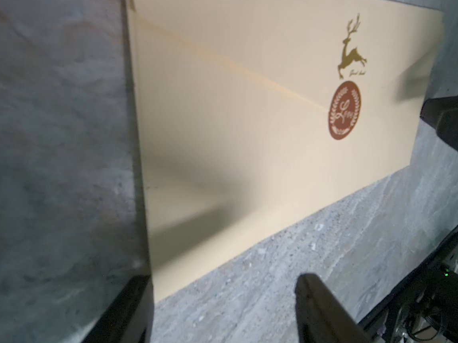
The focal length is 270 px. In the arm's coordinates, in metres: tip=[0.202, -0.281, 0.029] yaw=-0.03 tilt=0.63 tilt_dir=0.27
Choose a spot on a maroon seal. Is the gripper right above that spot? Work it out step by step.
Maroon seal: at (345, 103)
Spot straight below the gripper: (195, 248)
Error right in the image ≈ 0.094 m
Error up in the image ≈ 0.048 m
Image right, in the arm's axes = (cos(yaw), sin(yaw)) = (cos(-0.03), sin(-0.03)) = (1.000, -0.030)
Image up, in the arm's axes = (-sin(yaw), cos(yaw)) = (0.030, 1.000)
Move = error right × image right + error up × image up = 0.094 × (1.000, -0.030) + 0.048 × (0.030, 1.000) = (0.095, 0.045) m
New position = tip + move = (0.202, -0.281) + (0.095, 0.045) = (0.297, -0.236) m
Length of the move = √(0.095² + 0.045²) = 0.105 m
Lined up (within 0.02 m)? 0.105 ≥ 0.02, so no
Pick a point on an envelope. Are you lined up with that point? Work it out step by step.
Envelope: at (281, 72)
Spot straight below the gripper: (195, 248)
Error right in the image ≈ 0.043 m
Error up in the image ≈ 0.066 m
Image right, in the arm's axes = (cos(yaw), sin(yaw)) = (cos(-0.03), sin(-0.03)) = (1.000, -0.030)
Image up, in the arm's axes = (-sin(yaw), cos(yaw)) = (0.030, 1.000)
Move = error right × image right + error up × image up = 0.043 × (1.000, -0.030) + 0.066 × (0.030, 1.000) = (0.045, 0.065) m
New position = tip + move = (0.202, -0.281) + (0.045, 0.065) = (0.247, -0.216) m
Length of the move = √(0.045² + 0.065²) = 0.079 m
Lined up (within 0.02 m)? 0.079 ≥ 0.02, so no
